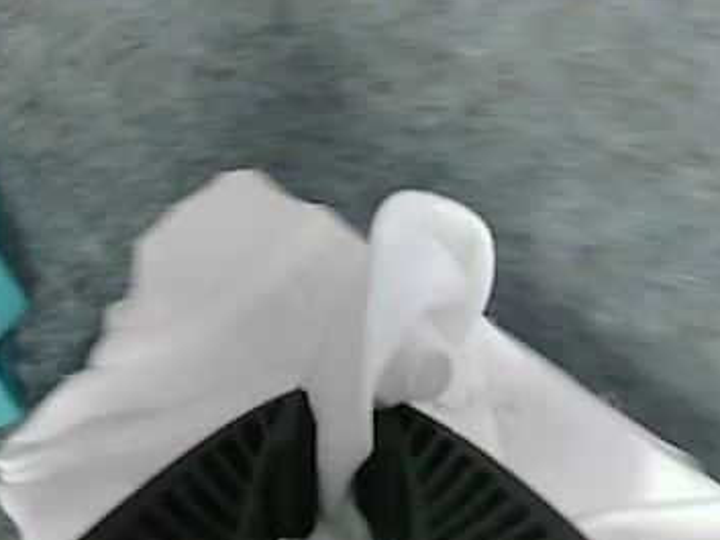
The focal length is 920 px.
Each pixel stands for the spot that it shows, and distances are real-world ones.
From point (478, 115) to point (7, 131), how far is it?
0.127 meters

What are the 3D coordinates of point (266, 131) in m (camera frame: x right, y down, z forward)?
(-0.025, -0.038, 0.252)

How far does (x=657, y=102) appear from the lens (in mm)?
250

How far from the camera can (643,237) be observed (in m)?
0.240

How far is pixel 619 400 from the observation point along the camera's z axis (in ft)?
0.752

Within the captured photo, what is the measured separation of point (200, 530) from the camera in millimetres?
100

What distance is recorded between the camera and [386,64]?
257 millimetres

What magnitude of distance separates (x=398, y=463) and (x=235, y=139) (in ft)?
0.505

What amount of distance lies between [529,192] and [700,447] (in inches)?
3.05

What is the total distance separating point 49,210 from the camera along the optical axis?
0.813 feet

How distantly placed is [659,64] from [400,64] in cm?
7.3

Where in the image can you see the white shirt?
[219, 316]

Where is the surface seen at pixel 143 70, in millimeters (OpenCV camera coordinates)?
(-59, -55, 258)

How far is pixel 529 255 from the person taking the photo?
24.1 centimetres

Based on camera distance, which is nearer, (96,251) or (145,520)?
(145,520)

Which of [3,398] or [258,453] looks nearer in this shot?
[258,453]

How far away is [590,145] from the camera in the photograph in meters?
0.248
